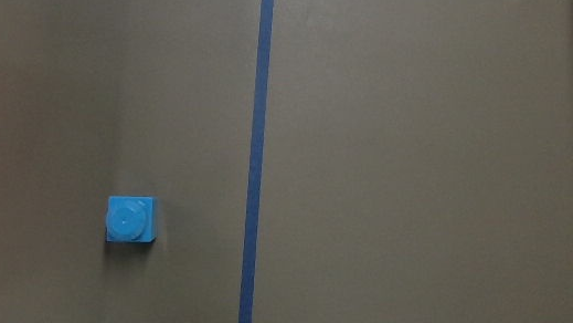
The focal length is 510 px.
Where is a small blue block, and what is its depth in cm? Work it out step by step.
Position in the image: (129, 214)
Edge pixels: (130, 241), (131, 197)
Size in the image = √((131 − 130)² + (241 − 197)²) = 44 px
True size ≈ 3.1 cm
Distance = focal length × true size ÷ size in the image = 510 × 3.1 ÷ 44 = 35.9 cm
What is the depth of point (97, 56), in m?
0.414
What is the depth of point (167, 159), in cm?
40.4
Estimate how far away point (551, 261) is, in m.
0.396
